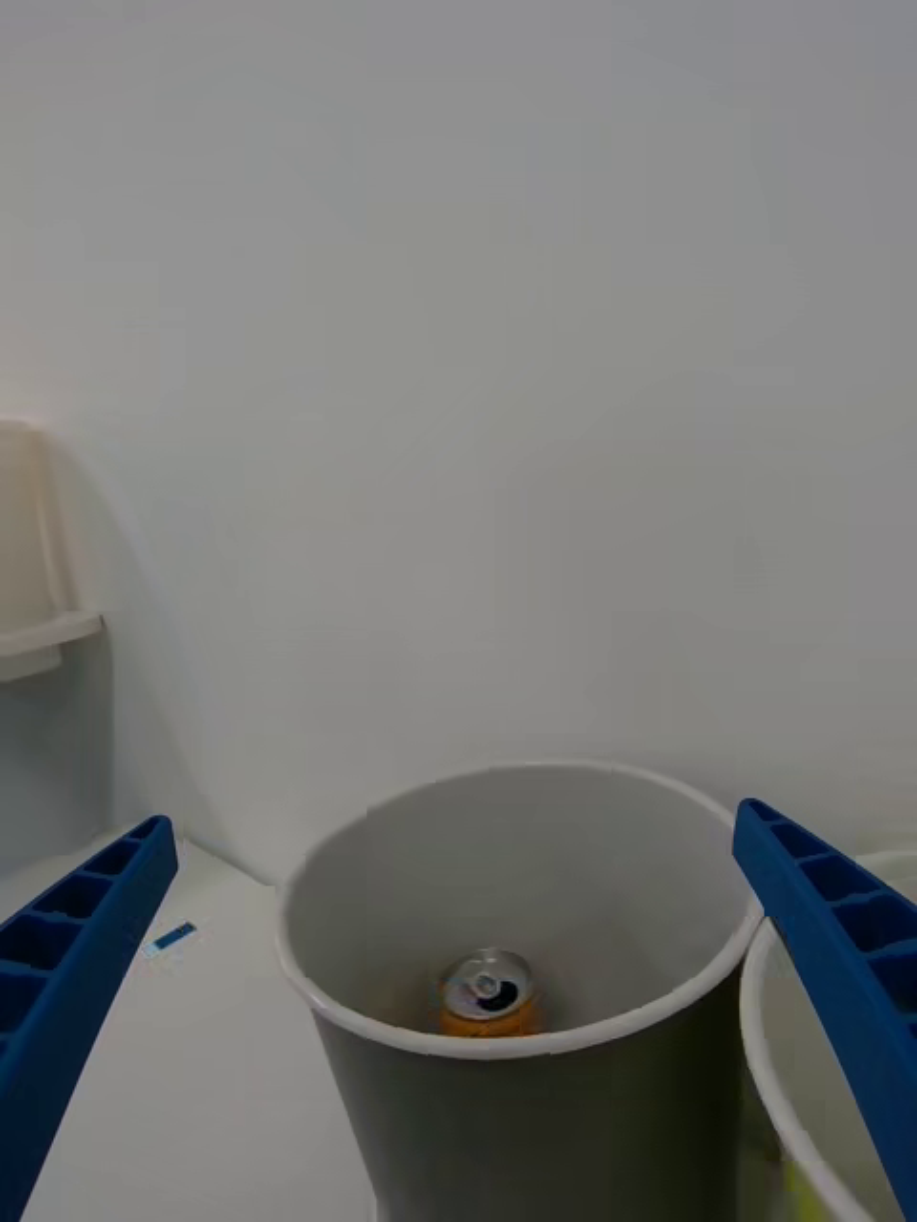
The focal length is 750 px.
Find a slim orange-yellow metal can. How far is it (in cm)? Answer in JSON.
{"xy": [482, 995], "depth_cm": 39.1}
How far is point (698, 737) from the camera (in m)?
0.40
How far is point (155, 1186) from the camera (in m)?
0.44
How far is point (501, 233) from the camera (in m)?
0.41
